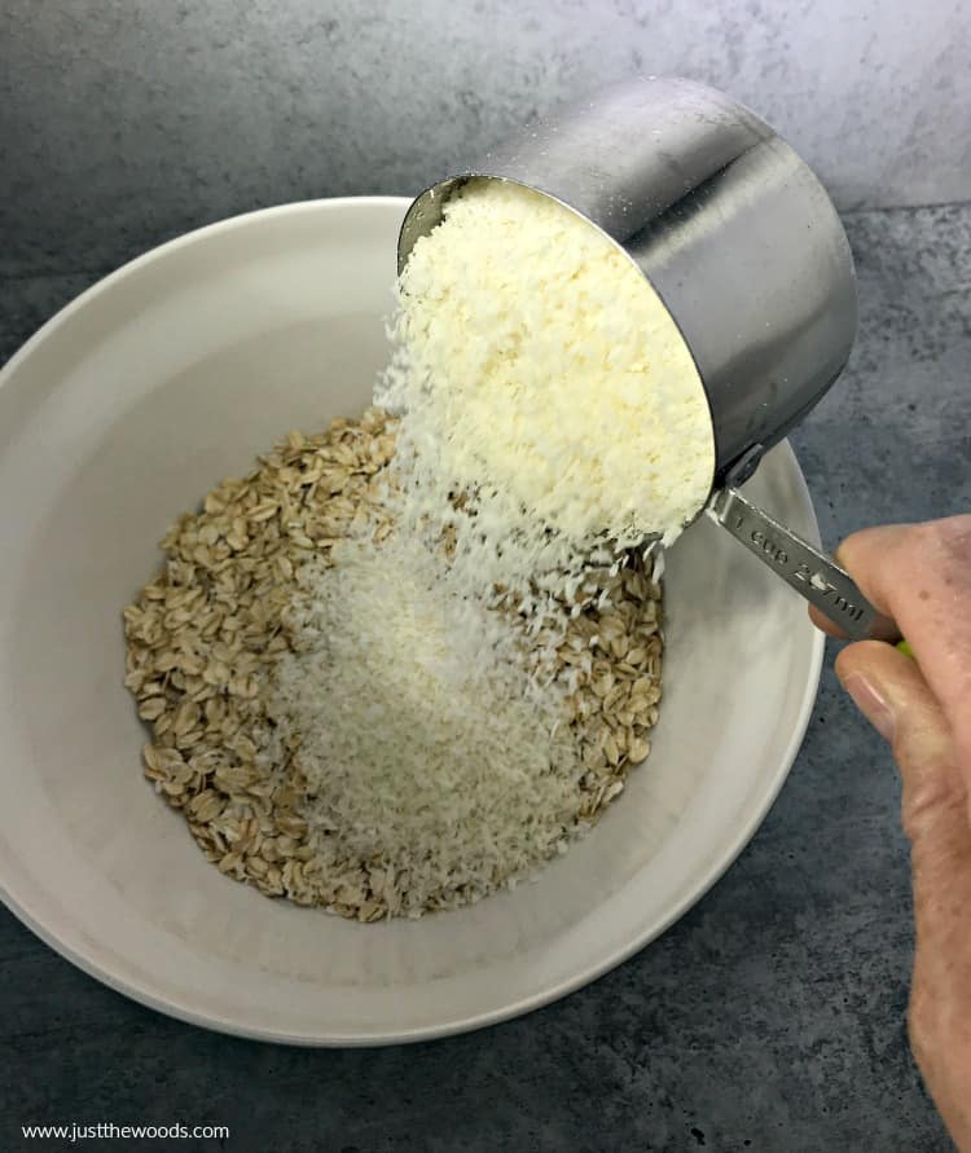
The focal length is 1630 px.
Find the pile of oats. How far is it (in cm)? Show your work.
Position in the image: (264, 621)
Edges: (128, 660), (657, 676)
Apparent size = √((657 − 128)² + (676 − 660)²) = 529 px
True size ≈ 13.0 cm
Depth = focal length × true size / apparent size = 1630 × 13.0 / 529 = 40.1 cm
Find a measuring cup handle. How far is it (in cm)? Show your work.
Position in the image: (802, 566)
Edges: (714, 496), (897, 638)
Apparent size = √((897 − 714)² + (638 − 496)²) = 232 px
True size ≈ 4.5 cm
Depth = focal length × true size / apparent size = 1630 × 4.5 / 232 = 31.6 cm
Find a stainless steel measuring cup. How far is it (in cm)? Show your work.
Position in the image: (708, 276)
Edges: (607, 89), (891, 633)
Apparent size = √((891 − 607)² + (633 − 89)²) = 614 px
True size ≈ 12.2 cm
Depth = focal length × true size / apparent size = 1630 × 12.2 / 614 = 32.4 cm
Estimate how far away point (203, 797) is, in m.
0.389
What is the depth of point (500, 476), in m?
0.366
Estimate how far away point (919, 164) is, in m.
0.458
